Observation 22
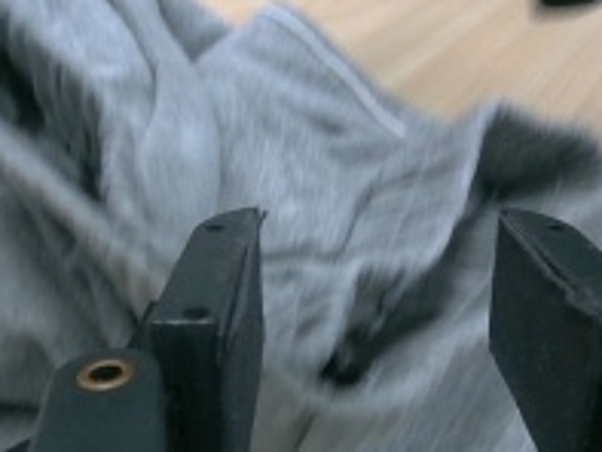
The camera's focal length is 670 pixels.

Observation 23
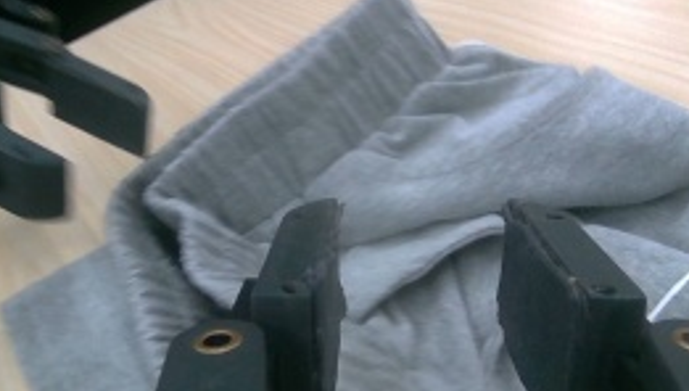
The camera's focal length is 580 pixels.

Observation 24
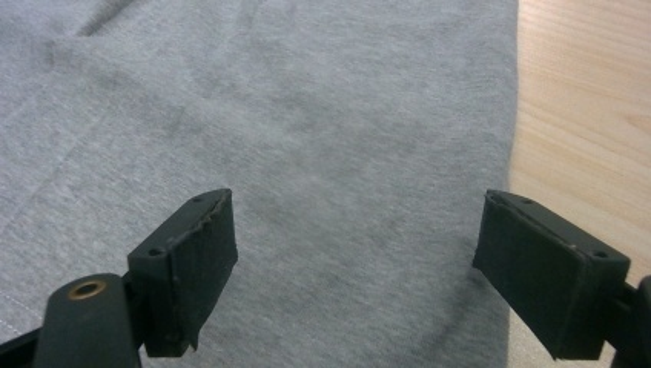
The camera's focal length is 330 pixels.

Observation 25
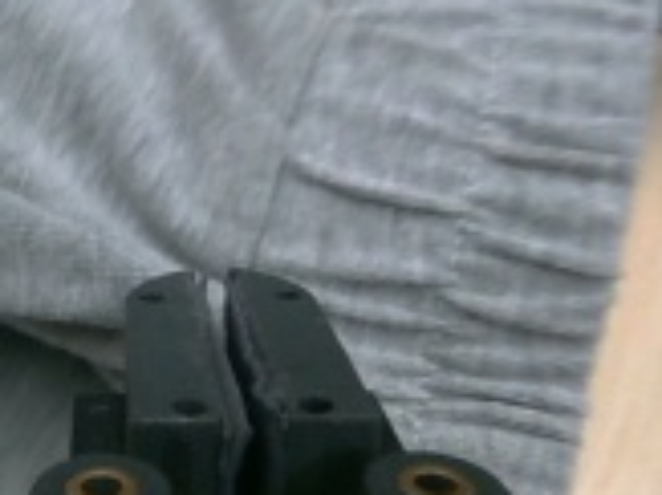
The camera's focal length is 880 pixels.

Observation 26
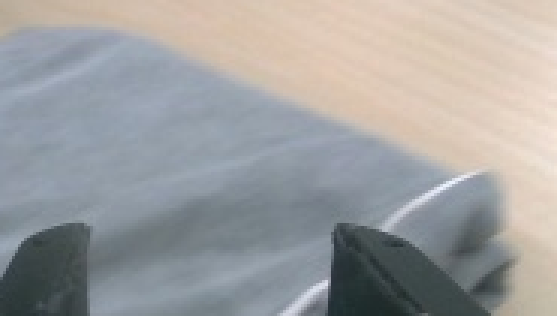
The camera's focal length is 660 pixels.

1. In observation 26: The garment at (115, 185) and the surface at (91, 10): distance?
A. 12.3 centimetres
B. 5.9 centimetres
A
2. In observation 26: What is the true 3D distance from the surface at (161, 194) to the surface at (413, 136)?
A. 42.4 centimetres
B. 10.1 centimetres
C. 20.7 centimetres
B
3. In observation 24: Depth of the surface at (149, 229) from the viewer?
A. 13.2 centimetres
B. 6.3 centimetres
A
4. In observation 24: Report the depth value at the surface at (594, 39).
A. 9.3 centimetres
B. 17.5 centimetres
B
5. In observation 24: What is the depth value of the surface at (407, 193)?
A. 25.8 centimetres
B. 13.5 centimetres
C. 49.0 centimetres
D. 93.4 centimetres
B
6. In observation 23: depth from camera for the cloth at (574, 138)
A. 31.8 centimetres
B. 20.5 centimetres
B
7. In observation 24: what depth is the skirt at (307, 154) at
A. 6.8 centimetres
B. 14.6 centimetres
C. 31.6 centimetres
B
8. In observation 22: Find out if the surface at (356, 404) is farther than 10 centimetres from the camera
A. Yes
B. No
A
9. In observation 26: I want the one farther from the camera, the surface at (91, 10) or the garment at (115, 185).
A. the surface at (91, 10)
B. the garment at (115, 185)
A
